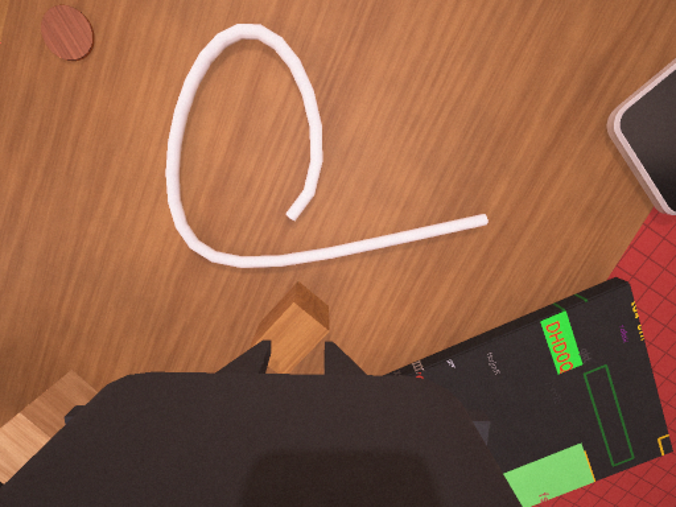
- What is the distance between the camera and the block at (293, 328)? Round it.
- 0.18 m
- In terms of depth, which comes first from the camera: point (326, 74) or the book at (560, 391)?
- point (326, 74)
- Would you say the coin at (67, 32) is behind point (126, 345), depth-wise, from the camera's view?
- no
